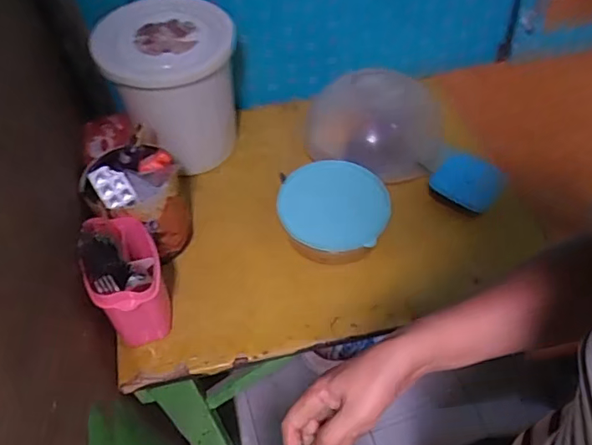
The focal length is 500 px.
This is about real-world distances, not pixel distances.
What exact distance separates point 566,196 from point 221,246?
0.69m

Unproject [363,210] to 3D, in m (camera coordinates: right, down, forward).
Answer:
(0.126, -0.023, 0.941)

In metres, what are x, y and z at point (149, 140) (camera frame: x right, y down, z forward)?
(-0.251, -0.139, 0.859)

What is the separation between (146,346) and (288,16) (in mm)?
733

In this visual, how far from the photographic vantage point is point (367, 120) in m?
1.03

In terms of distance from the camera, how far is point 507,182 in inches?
39.34

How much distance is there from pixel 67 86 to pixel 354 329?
0.69 m

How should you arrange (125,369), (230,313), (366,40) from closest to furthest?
1. (125,369)
2. (230,313)
3. (366,40)

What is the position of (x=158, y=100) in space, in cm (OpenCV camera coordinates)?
(-23.9, -21.2, 87.4)

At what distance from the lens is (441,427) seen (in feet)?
4.46

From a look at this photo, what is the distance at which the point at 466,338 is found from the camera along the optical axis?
0.47 m

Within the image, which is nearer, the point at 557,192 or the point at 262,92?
the point at 557,192

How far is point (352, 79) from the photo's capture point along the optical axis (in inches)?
38.46

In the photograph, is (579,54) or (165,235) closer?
(165,235)

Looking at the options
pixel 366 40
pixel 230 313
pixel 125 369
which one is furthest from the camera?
pixel 366 40

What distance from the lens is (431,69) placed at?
1.28 meters

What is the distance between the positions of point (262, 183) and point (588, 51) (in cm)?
85.7

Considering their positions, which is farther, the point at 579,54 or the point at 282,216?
the point at 579,54

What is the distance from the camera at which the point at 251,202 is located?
3.342 ft

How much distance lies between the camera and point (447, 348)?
0.47 metres

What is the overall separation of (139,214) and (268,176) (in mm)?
334

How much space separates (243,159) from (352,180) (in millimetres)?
255

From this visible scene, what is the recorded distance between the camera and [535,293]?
476 mm
